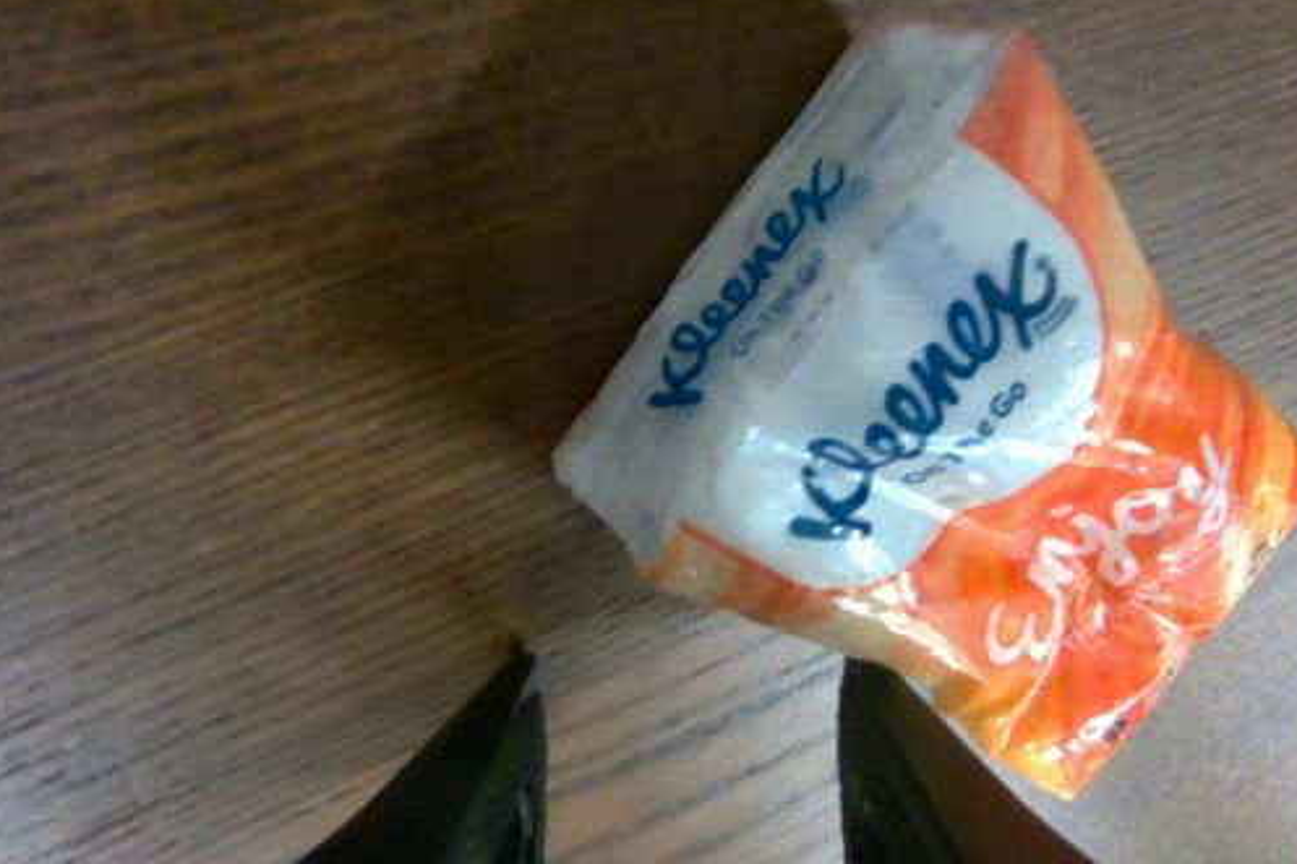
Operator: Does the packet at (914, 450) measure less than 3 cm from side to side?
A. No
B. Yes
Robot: A
